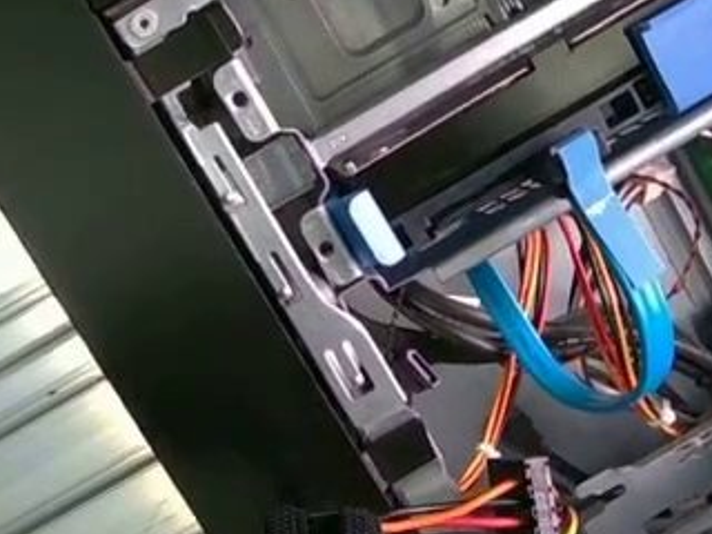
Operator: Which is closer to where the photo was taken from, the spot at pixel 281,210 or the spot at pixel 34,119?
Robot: spot at pixel 34,119
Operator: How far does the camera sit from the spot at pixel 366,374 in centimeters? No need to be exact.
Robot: 18
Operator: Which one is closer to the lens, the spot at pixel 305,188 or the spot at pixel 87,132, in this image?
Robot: spot at pixel 87,132
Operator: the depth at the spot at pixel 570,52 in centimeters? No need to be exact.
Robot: 19
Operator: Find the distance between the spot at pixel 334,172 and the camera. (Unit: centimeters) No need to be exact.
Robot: 19
